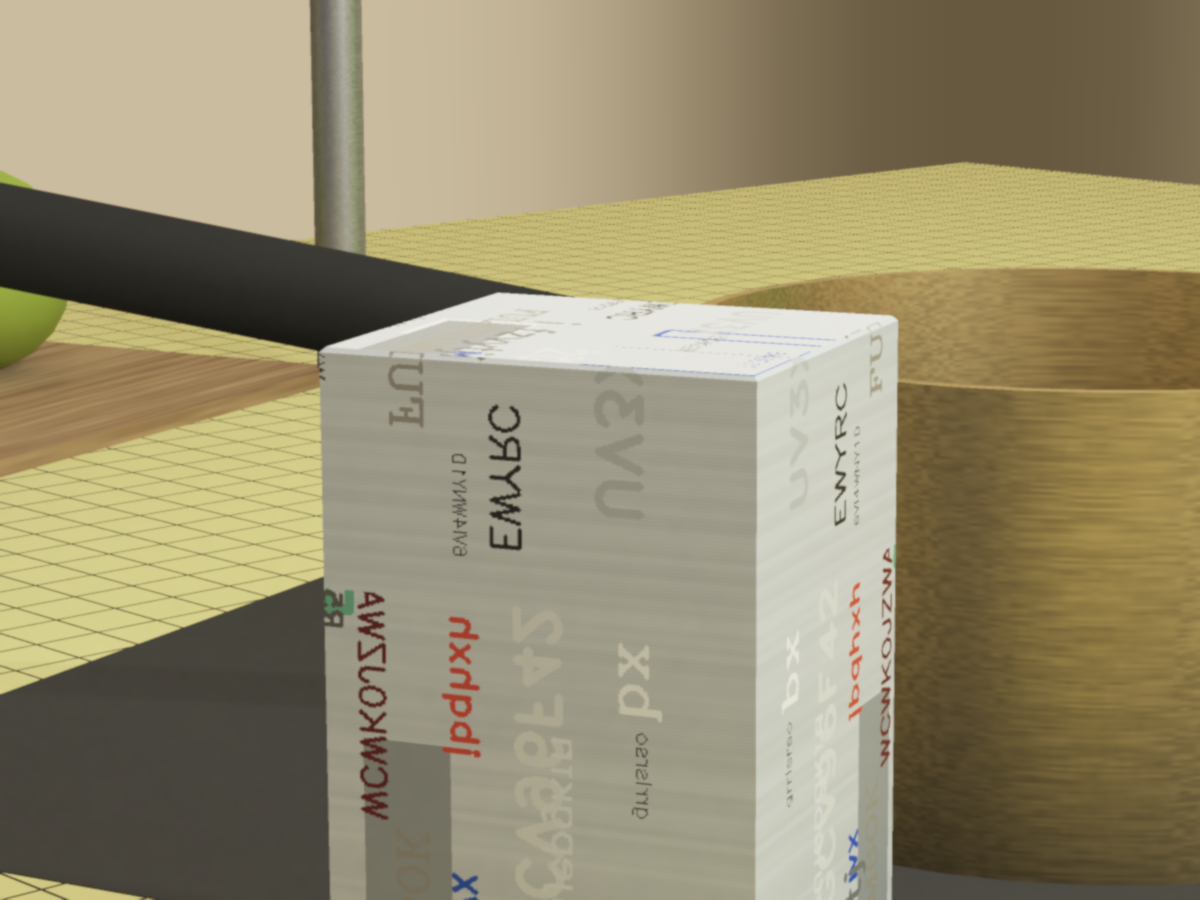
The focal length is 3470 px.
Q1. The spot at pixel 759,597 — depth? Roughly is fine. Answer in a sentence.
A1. The camera is 522 mm from the spot at pixel 759,597.

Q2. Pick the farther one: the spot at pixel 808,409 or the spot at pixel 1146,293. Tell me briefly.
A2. The spot at pixel 1146,293.

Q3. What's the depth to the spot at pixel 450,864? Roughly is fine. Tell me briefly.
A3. Looks like 550 mm.

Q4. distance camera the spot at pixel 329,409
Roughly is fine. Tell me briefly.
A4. Roughly 545 mm from the viewpoint.

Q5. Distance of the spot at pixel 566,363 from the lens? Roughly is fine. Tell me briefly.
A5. About 527 mm from the camera.

